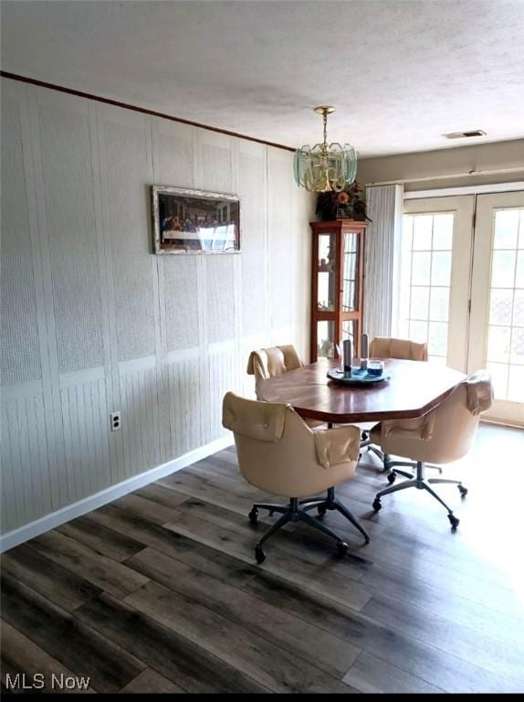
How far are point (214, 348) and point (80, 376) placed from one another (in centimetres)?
125

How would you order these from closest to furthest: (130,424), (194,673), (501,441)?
(194,673)
(130,424)
(501,441)

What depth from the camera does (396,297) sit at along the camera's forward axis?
509cm

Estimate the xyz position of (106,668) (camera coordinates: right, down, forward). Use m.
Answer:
(-0.61, 1.23, 1.96)

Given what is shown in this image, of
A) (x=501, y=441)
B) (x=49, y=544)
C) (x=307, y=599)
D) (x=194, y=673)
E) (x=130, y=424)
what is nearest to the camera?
(x=194, y=673)

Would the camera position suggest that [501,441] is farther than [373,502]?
Yes

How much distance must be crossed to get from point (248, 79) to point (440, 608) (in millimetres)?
2751

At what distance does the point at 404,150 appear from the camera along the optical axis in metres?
4.71

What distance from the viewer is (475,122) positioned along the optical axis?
12.0ft

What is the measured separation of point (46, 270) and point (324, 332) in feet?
9.89

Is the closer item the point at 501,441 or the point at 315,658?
the point at 315,658

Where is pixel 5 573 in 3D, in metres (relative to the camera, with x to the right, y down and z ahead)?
(-1.31, 1.13, 2.56)

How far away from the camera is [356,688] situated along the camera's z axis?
1.85m

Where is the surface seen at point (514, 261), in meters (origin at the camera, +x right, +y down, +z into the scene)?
(2.25, -0.79, 4.48)

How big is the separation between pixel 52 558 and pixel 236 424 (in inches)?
49.1

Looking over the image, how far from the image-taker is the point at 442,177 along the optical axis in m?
4.68

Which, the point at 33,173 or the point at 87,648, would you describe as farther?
the point at 33,173

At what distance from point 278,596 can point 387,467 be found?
1633 mm

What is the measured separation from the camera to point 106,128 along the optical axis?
3055mm

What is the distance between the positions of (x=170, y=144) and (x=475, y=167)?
2.75 meters

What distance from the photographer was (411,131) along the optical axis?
154 inches

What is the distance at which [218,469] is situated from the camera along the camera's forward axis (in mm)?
3832

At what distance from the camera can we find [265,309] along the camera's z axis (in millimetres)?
4562
